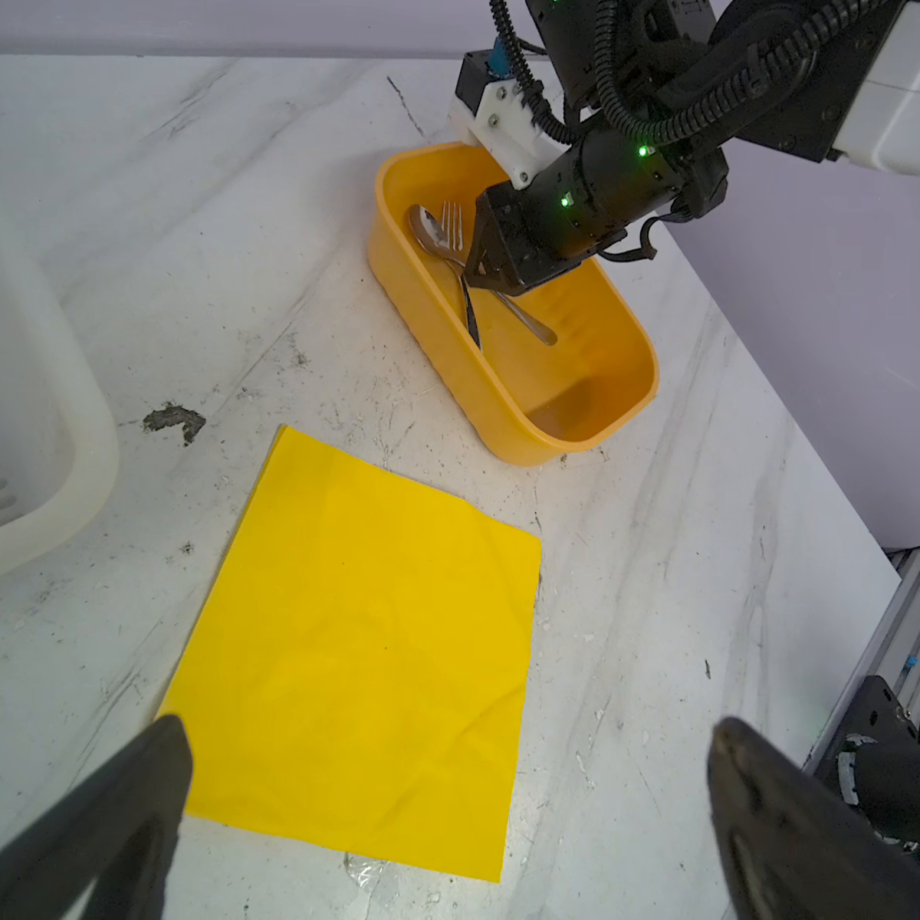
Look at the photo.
What vertical direction in the picture is the silver spoon near <425, 225> from the orange tub near <547, 400>, up or down? Return JSON. -> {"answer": "up"}
Could you check whether the orange tub near <547, 400> is right or left of the gripper in this image? Return JSON. -> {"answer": "right"}
Would moving the gripper to the right take it away from the silver spoon near <425, 225>? Return JSON. -> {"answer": true}
Suppose the gripper extends 28 cm forward. Do the fingertips end up short of the point level with the silver spoon near <425, 225>? Return JSON. -> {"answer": true}
Will moving the gripper forward by 70 cm overshoot the orange tub near <547, 400> at the fingertips? Return JSON. -> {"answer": true}
